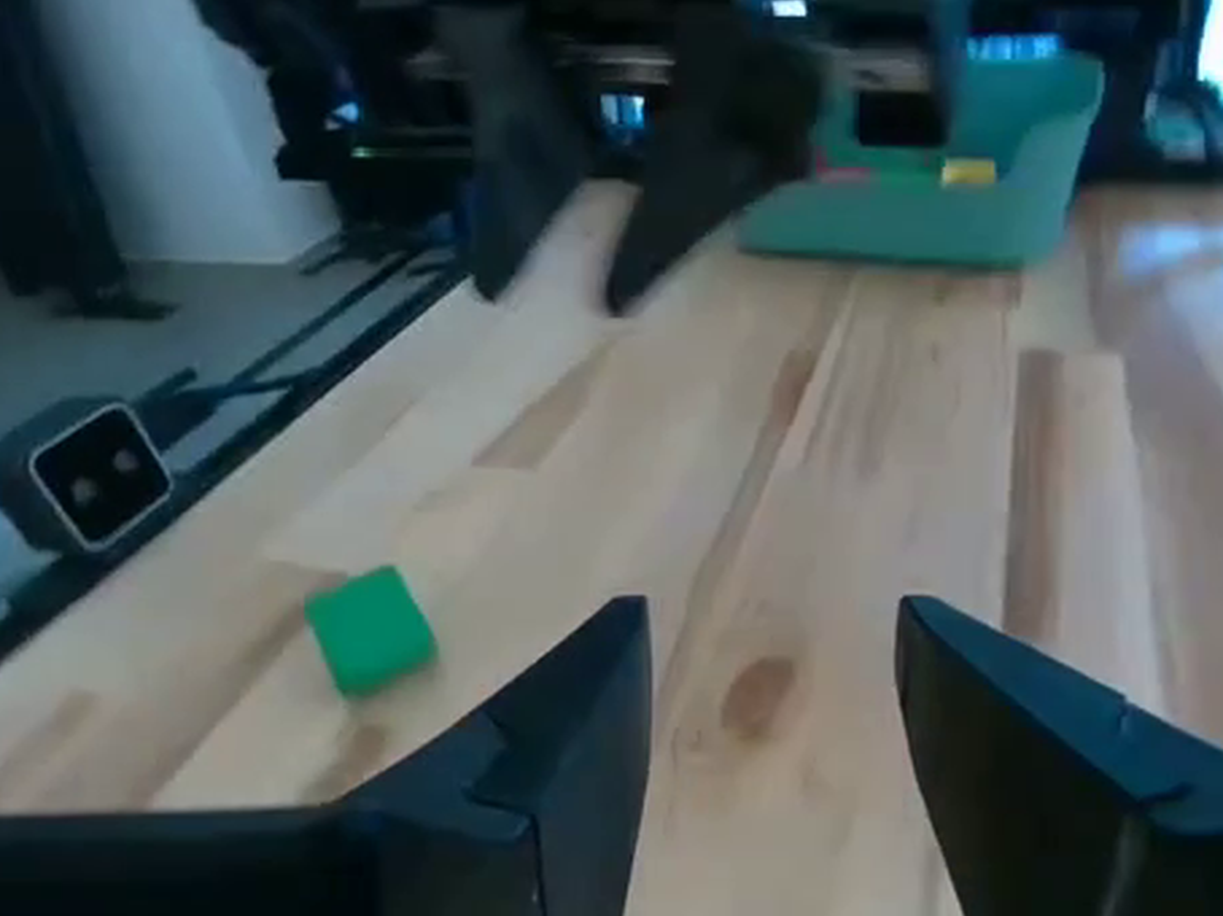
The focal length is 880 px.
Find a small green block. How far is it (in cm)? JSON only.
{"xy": [367, 615], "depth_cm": 26.4}
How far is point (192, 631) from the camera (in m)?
0.29
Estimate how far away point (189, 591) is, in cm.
31.2
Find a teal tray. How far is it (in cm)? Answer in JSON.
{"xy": [906, 219], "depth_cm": 45.9}
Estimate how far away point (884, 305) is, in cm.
44.3
